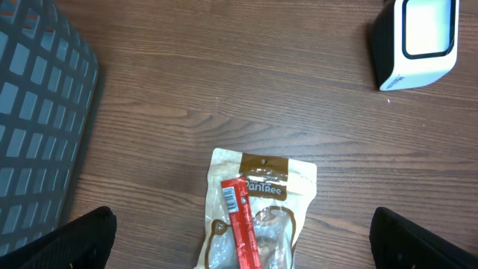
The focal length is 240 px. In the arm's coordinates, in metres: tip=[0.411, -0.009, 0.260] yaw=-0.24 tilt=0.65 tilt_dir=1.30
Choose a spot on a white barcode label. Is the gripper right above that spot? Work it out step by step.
White barcode label: at (228, 190)
Where the gripper would land: (233, 194)
Offset right in the picture ≈ -0.007 m
Offset up in the picture ≈ 0.005 m
Picture right, in the arm's axes = (cos(yaw), sin(yaw)) = (cos(-0.24), sin(-0.24)) = (0.971, -0.238)
Picture up, in the arm's axes = (-sin(yaw), cos(yaw)) = (0.238, 0.971)
Move = offset right × picture right + offset up × picture up = -0.007 × (0.971, -0.238) + 0.005 × (0.238, 0.971) = (-0.006, 0.007) m
Goal = tip + move = (0.411, -0.009) + (-0.006, 0.007) = (0.405, -0.002) m
Distance to move = √((-0.006)² + 0.007²) = 0.009 m
Lined up (within 0.02 m)? 0.009 < 0.02, so yes
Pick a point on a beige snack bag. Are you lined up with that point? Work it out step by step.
Beige snack bag: at (281, 178)
Where the gripper would land: (233, 194)
Offset right in the picture ≈ 0.067 m
Offset up in the picture ≈ 0.024 m
Picture right, in the arm's axes = (cos(yaw), sin(yaw)) = (cos(-0.24), sin(-0.24)) = (0.971, -0.238)
Picture up, in the arm's axes = (-sin(yaw), cos(yaw)) = (0.238, 0.971)
Move = offset right × picture right + offset up × picture up = 0.067 × (0.971, -0.238) + 0.024 × (0.238, 0.971) = (0.071, 0.007) m
Goal = tip + move = (0.411, -0.009) + (0.071, 0.007) = (0.482, -0.002) m
Distance to move = √(0.071² + 0.007²) = 0.071 m
Lined up (within 0.02 m)? 0.071 ≥ 0.02, so no
